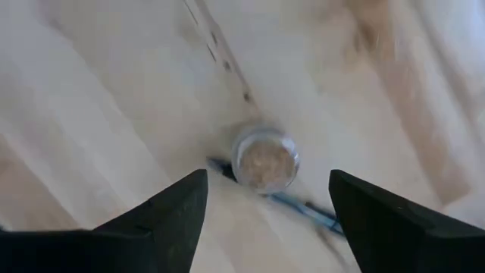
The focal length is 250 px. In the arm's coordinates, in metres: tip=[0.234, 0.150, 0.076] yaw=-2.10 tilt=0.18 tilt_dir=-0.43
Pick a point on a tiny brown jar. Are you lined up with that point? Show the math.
Tiny brown jar: at (264, 158)
Where the gripper would land: (262, 142)
Gap right in the picture ≈ 0.002 m
Gap up in the picture ≈ -0.011 m
Picture right, in the arm's axes = (cos(yaw), sin(yaw)) = (cos(-2.10), sin(-2.10)) = (-0.505, -0.863)
Picture up, in the arm's axes = (-sin(yaw), cos(yaw)) = (0.863, -0.505)
Move = gap right × picture right + gap up × picture up = 0.002 × (-0.505, -0.863) + (-0.011) × (0.863, -0.505) = (-0.011, 0.004) m
New position = tip + move = (0.234, 0.150) + (-0.011, 0.004) = (0.223, 0.154) m
Distance to move = √((-0.011)² + 0.004²) = 0.012 m
Lined up (within 0.02 m)? 0.012 < 0.02, so yes
